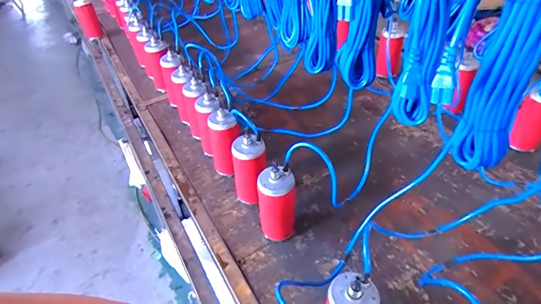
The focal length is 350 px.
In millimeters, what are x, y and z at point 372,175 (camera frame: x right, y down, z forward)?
(273, 64, 937)

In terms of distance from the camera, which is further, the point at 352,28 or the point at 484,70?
the point at 352,28

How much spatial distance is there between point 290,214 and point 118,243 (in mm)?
1263

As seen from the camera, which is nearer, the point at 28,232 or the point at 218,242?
the point at 218,242

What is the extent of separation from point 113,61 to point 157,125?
0.541 meters

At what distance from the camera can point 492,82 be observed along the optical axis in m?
0.412

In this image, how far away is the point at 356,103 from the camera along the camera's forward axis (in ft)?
3.859

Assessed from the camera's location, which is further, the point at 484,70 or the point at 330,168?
the point at 330,168

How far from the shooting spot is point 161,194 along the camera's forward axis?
0.886 m

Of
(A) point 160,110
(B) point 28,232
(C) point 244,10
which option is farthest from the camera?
(B) point 28,232

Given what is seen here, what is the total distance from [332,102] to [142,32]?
0.720 m

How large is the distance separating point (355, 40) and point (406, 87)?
195mm

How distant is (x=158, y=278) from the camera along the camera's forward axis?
62.69 inches

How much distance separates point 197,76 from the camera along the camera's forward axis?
980 millimetres

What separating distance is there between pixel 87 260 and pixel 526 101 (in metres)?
1.821

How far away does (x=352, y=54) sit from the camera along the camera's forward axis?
0.628 meters

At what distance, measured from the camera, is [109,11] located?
1796 millimetres

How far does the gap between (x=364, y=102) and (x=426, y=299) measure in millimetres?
688

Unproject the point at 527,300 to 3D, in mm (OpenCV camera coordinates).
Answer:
(481, 278, 656)

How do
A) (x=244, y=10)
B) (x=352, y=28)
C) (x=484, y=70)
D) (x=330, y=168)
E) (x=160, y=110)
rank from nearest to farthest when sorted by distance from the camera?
(x=484, y=70) → (x=352, y=28) → (x=330, y=168) → (x=244, y=10) → (x=160, y=110)

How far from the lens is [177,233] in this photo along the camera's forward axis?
0.814 metres

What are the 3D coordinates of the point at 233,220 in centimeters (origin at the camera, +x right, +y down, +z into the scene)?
(-8.8, 16.5, 83.5)

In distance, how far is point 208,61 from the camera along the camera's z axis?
0.944 m
